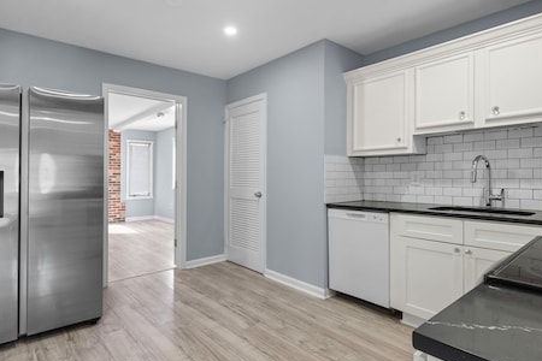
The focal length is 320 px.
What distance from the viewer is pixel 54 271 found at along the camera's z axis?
7.75ft

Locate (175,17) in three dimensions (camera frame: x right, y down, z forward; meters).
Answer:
(-0.81, -1.37, 2.71)

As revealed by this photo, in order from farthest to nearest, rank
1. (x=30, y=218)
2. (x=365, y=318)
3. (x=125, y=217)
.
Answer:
(x=125, y=217), (x=365, y=318), (x=30, y=218)

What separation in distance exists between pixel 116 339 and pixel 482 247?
2623 mm

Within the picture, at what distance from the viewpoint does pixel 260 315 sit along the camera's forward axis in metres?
2.71

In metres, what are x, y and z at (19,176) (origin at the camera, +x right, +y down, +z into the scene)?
(-1.75, -0.03, 2.24)

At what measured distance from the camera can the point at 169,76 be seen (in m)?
3.88

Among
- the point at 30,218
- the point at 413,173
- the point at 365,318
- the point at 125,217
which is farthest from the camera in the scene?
the point at 125,217

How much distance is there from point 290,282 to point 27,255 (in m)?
2.31

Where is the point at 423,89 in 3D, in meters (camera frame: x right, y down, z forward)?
(1.30, -0.77, 2.76)

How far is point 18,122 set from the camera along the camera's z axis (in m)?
2.21

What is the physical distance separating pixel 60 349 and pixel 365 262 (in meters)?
2.38

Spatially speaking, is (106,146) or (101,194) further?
(106,146)

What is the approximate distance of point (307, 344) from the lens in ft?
7.40

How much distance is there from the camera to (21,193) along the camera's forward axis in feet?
7.35

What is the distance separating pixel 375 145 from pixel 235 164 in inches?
72.8

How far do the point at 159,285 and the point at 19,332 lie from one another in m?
1.31

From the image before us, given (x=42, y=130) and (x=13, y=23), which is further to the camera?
(x=13, y=23)

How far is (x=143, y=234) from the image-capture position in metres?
6.52

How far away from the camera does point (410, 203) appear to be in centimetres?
306

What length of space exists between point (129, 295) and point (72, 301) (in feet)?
2.49

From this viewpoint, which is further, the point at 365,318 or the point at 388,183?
the point at 388,183

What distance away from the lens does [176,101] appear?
3.95 meters
